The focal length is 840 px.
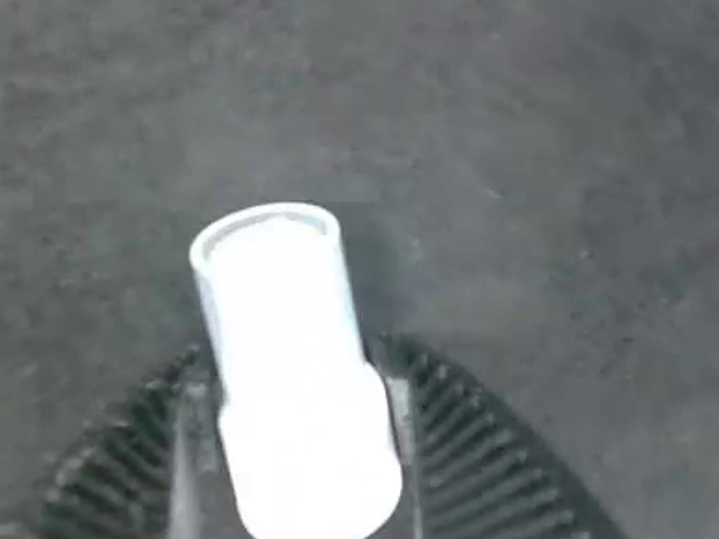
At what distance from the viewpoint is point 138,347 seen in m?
0.118

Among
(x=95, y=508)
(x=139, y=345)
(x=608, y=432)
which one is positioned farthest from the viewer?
(x=608, y=432)

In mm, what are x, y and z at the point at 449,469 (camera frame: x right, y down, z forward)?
(11, 24, 101)

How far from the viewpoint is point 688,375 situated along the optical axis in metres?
0.141

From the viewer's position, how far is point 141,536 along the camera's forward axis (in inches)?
3.62

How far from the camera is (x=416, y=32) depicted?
4.02 inches

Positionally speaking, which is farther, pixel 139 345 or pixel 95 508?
pixel 139 345

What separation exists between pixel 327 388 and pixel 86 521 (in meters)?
0.033

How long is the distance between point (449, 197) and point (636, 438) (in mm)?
62

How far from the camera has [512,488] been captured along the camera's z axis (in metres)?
0.097

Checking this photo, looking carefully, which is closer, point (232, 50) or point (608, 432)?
point (232, 50)

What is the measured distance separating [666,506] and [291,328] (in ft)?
0.298

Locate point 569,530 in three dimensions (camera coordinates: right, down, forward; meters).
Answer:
(0.022, 0.028, 0.091)

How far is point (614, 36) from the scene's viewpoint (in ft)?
0.353

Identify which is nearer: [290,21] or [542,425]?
[290,21]

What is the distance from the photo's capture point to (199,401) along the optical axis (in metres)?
0.113

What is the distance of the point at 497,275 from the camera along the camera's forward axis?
12.4cm

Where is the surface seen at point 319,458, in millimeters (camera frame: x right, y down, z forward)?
(-5, 25, 110)

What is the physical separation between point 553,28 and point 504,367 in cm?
5.3

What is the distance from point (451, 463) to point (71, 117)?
0.062 meters

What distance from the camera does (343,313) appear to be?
10.9 centimetres

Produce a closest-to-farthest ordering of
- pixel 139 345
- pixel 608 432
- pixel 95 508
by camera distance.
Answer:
pixel 95 508 → pixel 139 345 → pixel 608 432
